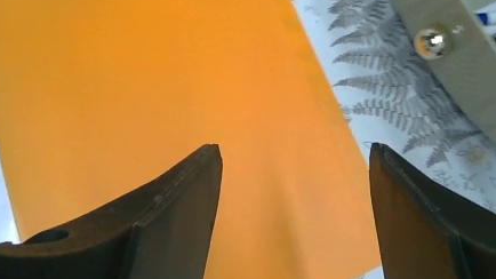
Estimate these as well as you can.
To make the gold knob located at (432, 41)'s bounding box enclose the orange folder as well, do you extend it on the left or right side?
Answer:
left
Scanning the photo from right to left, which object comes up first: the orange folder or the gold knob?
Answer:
the gold knob
